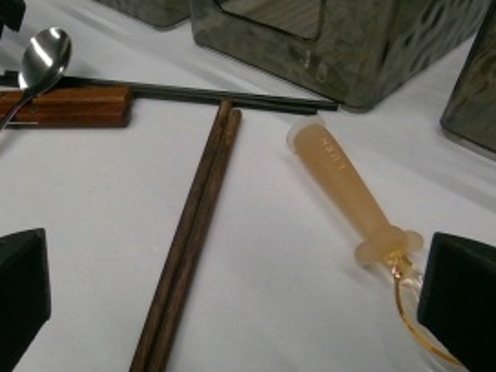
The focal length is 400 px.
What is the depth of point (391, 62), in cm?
20.4
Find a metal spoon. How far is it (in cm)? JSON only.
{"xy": [50, 50], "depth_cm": 25.9}
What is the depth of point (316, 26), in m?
0.21
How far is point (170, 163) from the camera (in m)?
0.21
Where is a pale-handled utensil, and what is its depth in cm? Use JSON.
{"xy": [391, 243], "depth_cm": 15.0}
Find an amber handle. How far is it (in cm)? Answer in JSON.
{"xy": [81, 106], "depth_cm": 24.2}
